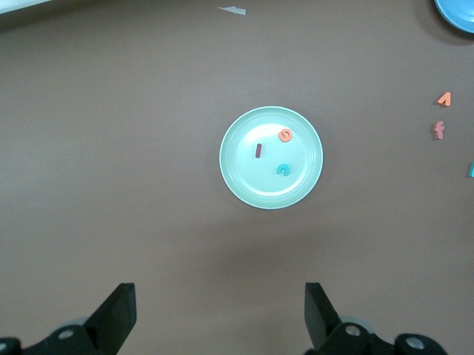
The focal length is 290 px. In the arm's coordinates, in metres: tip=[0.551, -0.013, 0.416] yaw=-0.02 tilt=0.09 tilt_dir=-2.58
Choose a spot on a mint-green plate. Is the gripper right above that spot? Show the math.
Mint-green plate: at (261, 181)
Spot straight below the gripper: (249, 183)
Gap right in the picture ≈ 0.024 m
Gap up in the picture ≈ 0.003 m
Picture right, in the arm's axes = (cos(yaw), sin(yaw)) = (cos(-0.02), sin(-0.02)) = (1.000, -0.020)
Picture up, in the arm's axes = (-sin(yaw), cos(yaw)) = (0.020, 1.000)
Move = gap right · picture right + gap up · picture up = 0.024 · (1.000, -0.020) + 0.003 · (0.020, 1.000) = (0.024, 0.003) m
Target = tip + move = (0.551, -0.013) + (0.024, 0.003) = (0.575, -0.010) m
Distance to move = √(0.024² + 0.003²) = 0.024 m
Lined up (within 0.02 m)? 0.024 ≥ 0.02, so no
